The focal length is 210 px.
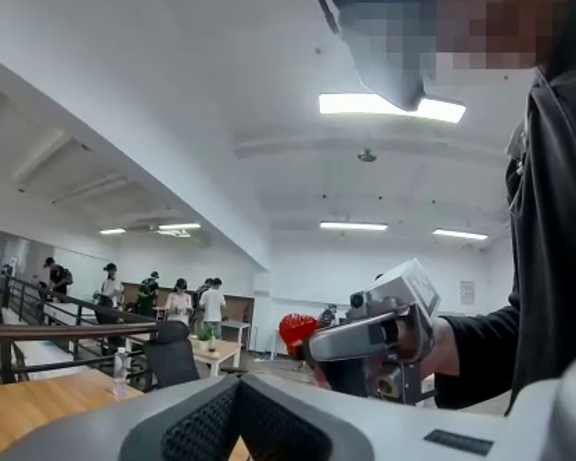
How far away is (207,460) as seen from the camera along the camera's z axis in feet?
0.167

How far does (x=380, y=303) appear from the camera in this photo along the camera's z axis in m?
0.222

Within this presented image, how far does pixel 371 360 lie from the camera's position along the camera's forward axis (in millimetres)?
200

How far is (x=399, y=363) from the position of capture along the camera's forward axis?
0.643ft

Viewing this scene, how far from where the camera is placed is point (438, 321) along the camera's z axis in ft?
0.681

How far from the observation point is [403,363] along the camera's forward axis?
194 millimetres

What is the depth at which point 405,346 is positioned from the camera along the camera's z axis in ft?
0.633

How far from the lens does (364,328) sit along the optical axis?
0.176m
